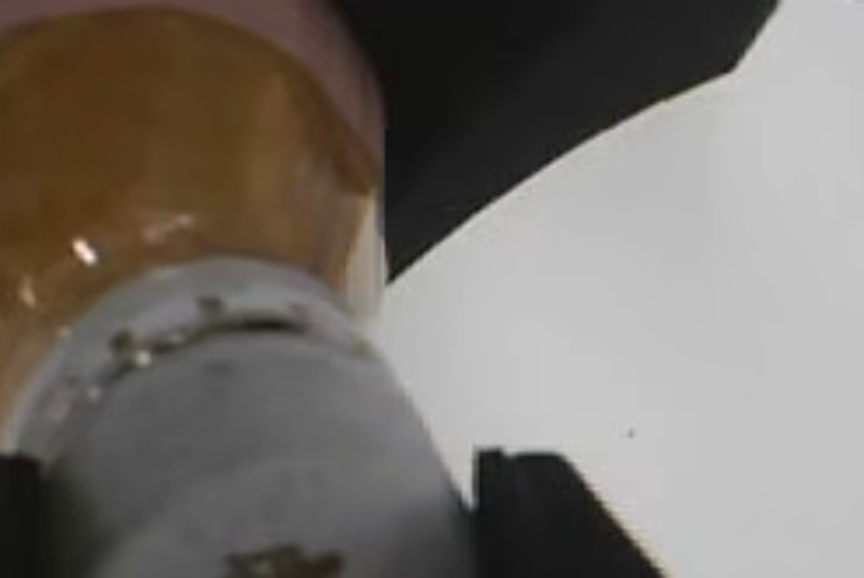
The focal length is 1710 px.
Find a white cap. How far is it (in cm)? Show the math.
Location: (260, 551)
Opposite edges: (50, 551), (454, 485)
Size in pixels = sqrt((454 - 50)^2 + (551 - 485)^2) = 409 px
True size ≈ 2.7 cm
Depth = focal length * true size / size in pixels = 1710 * 2.7 / 409 = 11.3 cm
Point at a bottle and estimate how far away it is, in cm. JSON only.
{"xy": [57, 208], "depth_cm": 13.7}
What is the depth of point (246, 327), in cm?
12.1
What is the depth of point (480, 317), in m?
0.389
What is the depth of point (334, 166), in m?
0.152
